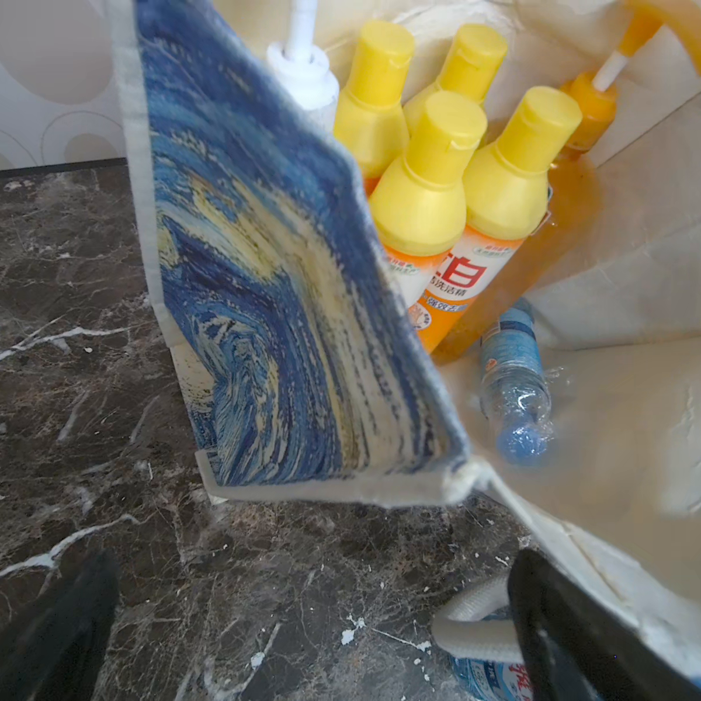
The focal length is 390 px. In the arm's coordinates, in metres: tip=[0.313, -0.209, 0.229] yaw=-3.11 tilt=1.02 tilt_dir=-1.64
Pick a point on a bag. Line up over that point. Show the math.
Bag: pixel (699, 505)
Spot straight below the gripper: (262, 593)
Error right in the picture ≈ 0.217 m
Error up in the picture ≈ 0.034 m
Picture right, in the arm's axes = (cos(yaw), sin(yaw)) = (cos(-3.11), sin(-3.11)) = (-1.000, -0.032)
Picture up, in the arm's axes = (-sin(yaw), cos(yaw)) = (0.032, -1.000)
Move = error right × picture right + error up × picture up = 0.217 × (-1.000, -0.032) + 0.034 × (0.032, -1.000) = (-0.216, -0.041) m
New position = tip + move = (0.313, -0.209) + (-0.216, -0.041) = (0.097, -0.250) m
Length of the move = √((-0.216)² + (-0.041)²) = 0.220 m
Lined up to begin with (within 0.02 m)? 0.220 ≥ 0.02, so no
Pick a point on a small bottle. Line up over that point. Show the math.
Small bottle: pixel (512, 388)
Spot straight below the gripper: (262, 593)
Error right in the picture ≈ 0.179 m
Error up in the picture ≈ 0.125 m
Picture right, in the arm's axes = (cos(yaw), sin(yaw)) = (cos(-3.11), sin(-3.11)) = (-1.000, -0.032)
Picture up, in the arm's axes = (-sin(yaw), cos(yaw)) = (0.032, -1.000)
Move = error right × picture right + error up × picture up = 0.179 × (-1.000, -0.032) + 0.125 × (0.032, -1.000) = (-0.175, -0.131) m
New position = tip + move = (0.313, -0.209) + (-0.175, -0.131) = (0.138, -0.340) m
Length of the move = √((-0.175)² + (-0.131)²) = 0.219 m
Lined up to begin with (within 0.02 m)? 0.219 ≥ 0.02, so no
